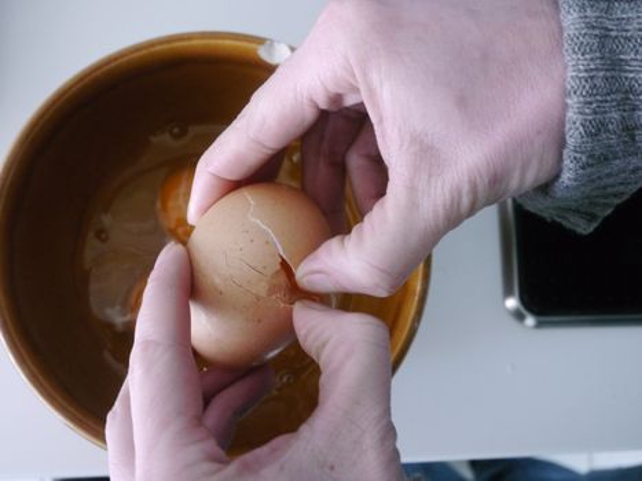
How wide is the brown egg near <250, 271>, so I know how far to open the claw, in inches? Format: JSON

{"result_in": 1.6}

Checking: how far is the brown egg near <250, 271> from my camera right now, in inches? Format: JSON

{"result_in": 12.2}

